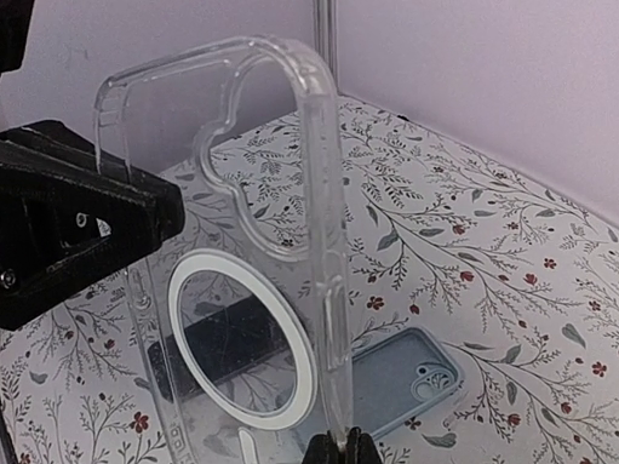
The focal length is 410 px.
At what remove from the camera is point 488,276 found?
409 millimetres

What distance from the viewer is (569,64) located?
1.413ft

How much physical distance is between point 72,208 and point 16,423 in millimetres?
358

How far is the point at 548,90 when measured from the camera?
47.4 cm

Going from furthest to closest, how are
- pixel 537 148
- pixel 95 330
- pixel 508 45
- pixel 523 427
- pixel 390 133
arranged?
pixel 390 133
pixel 537 148
pixel 508 45
pixel 95 330
pixel 523 427

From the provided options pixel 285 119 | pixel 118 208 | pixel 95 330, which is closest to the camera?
pixel 118 208

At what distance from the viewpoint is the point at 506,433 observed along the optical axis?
283mm

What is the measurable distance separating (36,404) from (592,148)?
0.724 metres

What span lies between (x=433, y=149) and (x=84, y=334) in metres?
0.533

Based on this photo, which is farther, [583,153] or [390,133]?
[390,133]

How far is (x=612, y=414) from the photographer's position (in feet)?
0.896

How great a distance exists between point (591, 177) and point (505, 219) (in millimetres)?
160

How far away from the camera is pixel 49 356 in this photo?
0.366 m

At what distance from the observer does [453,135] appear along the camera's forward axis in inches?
25.18

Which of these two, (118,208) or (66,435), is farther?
(66,435)

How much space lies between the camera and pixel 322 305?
83 mm

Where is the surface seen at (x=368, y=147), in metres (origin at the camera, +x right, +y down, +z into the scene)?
(0.090, -0.130, 0.617)

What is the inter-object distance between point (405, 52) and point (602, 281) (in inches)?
18.54

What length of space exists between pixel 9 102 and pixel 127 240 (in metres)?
0.535

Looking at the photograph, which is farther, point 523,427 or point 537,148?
point 537,148

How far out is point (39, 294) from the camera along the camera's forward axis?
0.375 ft

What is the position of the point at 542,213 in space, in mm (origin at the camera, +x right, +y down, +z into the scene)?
(303, -25, 480)

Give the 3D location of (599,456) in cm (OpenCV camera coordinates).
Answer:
(24.0, 18.9, 25.0)
